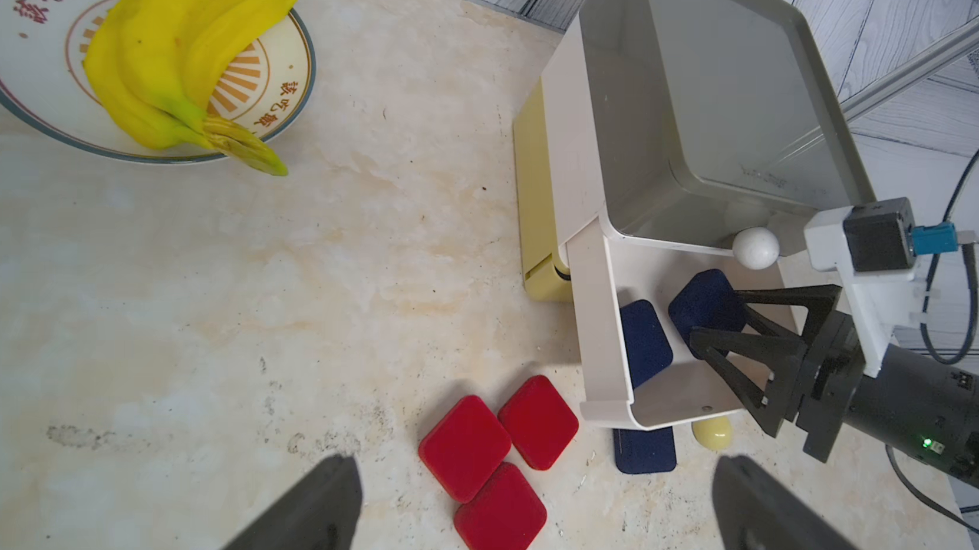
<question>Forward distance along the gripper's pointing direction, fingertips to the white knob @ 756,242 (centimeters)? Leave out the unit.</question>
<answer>17.6</answer>
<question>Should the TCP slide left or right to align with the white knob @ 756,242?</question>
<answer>right</answer>
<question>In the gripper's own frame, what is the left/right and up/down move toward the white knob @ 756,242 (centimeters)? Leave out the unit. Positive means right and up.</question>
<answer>(15.6, -3.2)</answer>
